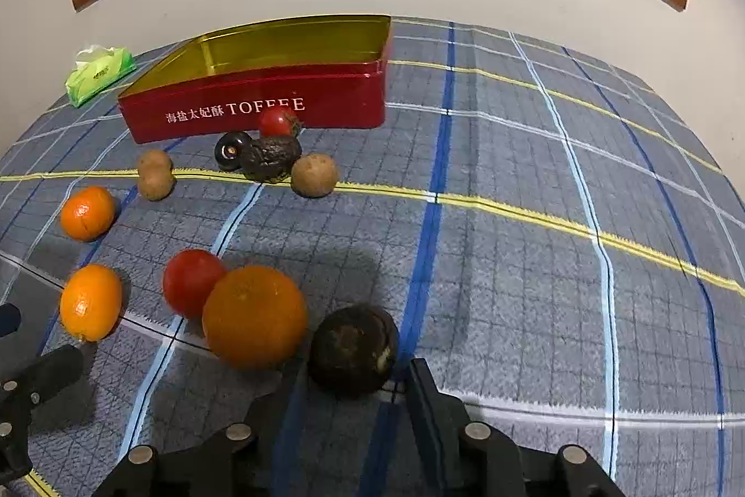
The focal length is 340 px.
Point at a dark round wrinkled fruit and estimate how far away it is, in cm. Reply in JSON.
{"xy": [353, 351], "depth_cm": 11.3}
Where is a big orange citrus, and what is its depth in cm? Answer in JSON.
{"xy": [253, 317], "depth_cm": 11.4}
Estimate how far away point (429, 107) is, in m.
0.241
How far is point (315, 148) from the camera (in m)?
0.213
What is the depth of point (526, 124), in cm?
23.0
